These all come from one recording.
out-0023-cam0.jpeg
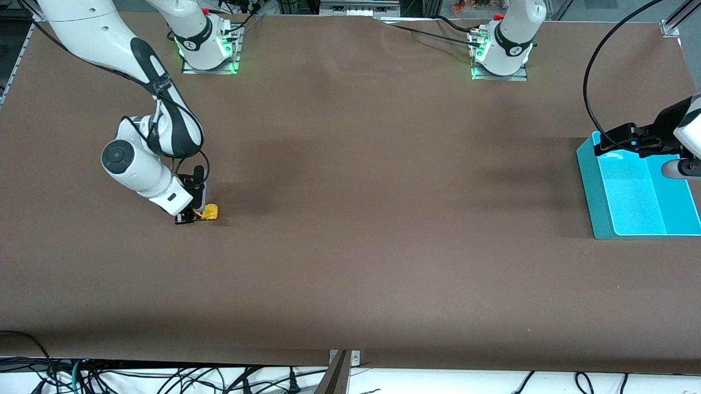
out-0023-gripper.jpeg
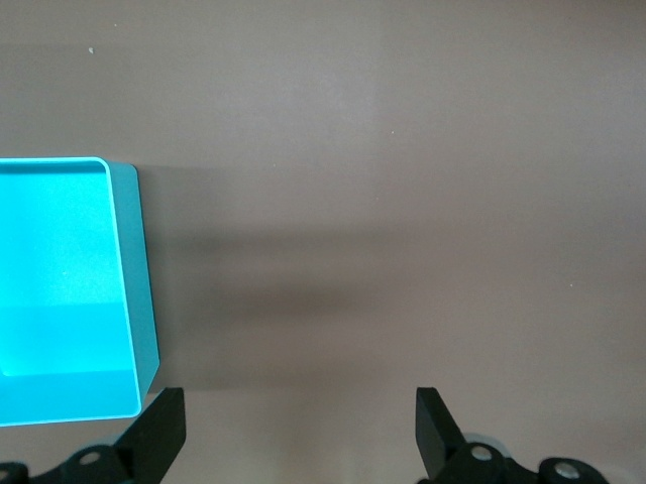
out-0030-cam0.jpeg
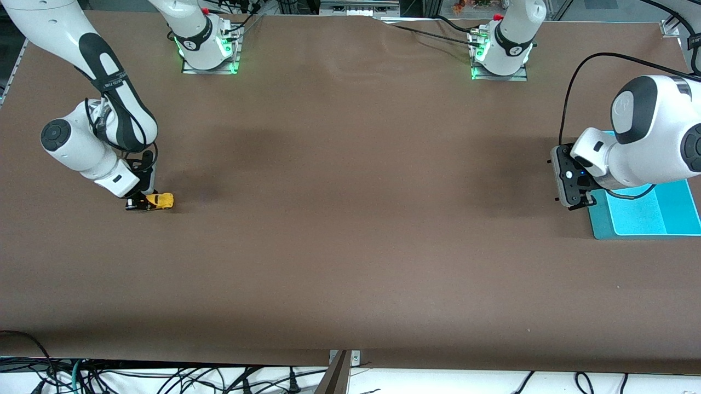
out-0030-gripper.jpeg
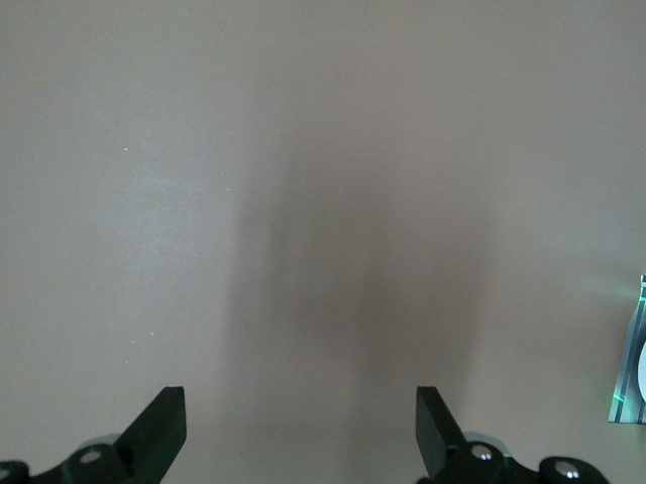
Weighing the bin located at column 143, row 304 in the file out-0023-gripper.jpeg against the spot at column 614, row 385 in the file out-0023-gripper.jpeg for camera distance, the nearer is the bin located at column 143, row 304 in the file out-0023-gripper.jpeg.
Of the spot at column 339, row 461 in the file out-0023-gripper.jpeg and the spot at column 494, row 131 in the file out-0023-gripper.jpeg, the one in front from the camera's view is the spot at column 494, row 131 in the file out-0023-gripper.jpeg.
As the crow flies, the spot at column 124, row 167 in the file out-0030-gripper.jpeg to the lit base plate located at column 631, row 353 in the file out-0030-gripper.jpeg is 632 millimeters.
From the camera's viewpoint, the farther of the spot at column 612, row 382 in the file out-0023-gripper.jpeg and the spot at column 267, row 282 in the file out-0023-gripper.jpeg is the spot at column 612, row 382 in the file out-0023-gripper.jpeg.
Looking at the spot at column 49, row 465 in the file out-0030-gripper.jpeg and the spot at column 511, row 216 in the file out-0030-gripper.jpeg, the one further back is the spot at column 511, row 216 in the file out-0030-gripper.jpeg.
